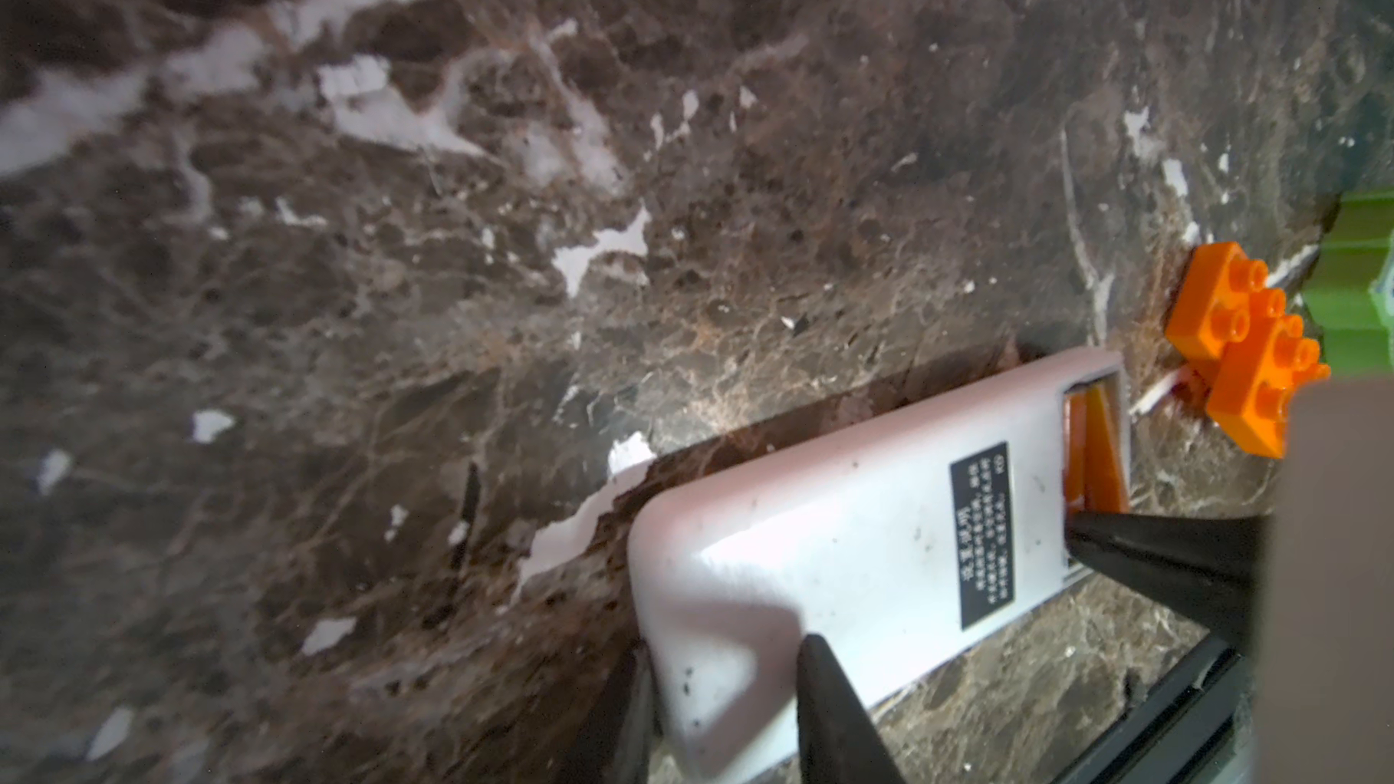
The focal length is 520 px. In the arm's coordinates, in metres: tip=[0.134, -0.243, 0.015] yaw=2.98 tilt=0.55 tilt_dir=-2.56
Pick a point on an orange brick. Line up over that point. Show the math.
Orange brick: at (1270, 364)
Where the gripper would land: (714, 668)
Error right in the image ≈ 0.179 m
Error up in the image ≈ 0.045 m
Image right, in the arm's axes = (cos(yaw), sin(yaw)) = (cos(2.98), sin(2.98)) = (-0.987, 0.161)
Image up, in the arm's axes = (-sin(yaw), cos(yaw)) = (-0.161, -0.987)
Move = error right × image right + error up × image up = 0.179 × (-0.987, 0.161) + 0.045 × (-0.161, -0.987) = (-0.184, -0.016) m
Target = tip + move = (0.134, -0.243) + (-0.184, -0.016) = (-0.050, -0.259) m
Distance to move = √((-0.184)² + (-0.016)²) = 0.185 m
Lined up before moving (within 0.02 m)? 0.185 ≥ 0.02, so no
